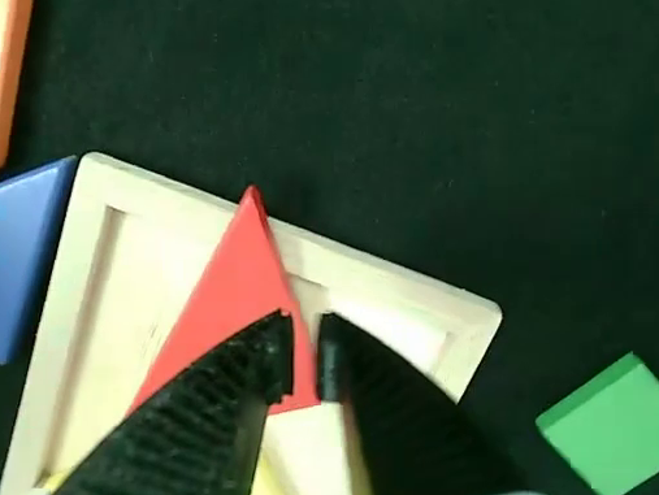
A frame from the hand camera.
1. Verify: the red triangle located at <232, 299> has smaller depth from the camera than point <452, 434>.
No.
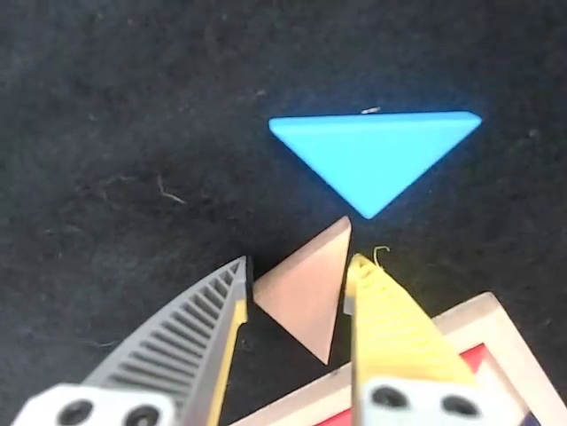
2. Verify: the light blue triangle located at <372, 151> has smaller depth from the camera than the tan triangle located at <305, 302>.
Yes.
